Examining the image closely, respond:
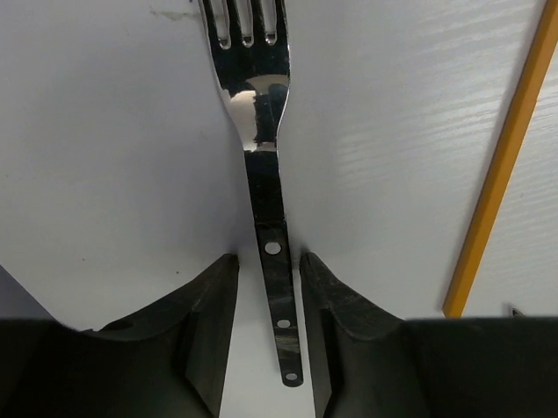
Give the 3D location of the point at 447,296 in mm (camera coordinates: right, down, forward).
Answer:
(78, 40, 157)

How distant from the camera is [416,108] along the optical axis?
0.110 meters

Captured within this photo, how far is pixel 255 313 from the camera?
166mm

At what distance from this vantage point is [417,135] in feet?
0.376

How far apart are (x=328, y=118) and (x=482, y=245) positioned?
8.4 cm

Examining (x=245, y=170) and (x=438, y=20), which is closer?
(x=438, y=20)

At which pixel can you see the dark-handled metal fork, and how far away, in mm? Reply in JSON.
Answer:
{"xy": [261, 140], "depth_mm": 113}

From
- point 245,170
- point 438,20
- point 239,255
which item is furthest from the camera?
point 239,255

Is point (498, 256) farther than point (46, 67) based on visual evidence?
Yes

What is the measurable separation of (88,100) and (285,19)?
6.7 cm

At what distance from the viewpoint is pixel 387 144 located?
0.117 m

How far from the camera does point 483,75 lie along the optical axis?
104mm

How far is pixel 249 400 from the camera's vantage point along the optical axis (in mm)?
211

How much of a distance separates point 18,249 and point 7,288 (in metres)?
0.032

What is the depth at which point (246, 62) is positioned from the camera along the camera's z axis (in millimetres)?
101

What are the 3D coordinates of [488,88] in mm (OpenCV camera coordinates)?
(65, -37, 106)

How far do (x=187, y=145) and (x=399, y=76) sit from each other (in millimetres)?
72

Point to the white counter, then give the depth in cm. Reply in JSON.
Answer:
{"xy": [103, 131], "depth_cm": 11.6}

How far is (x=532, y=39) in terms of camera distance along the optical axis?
0.322 feet
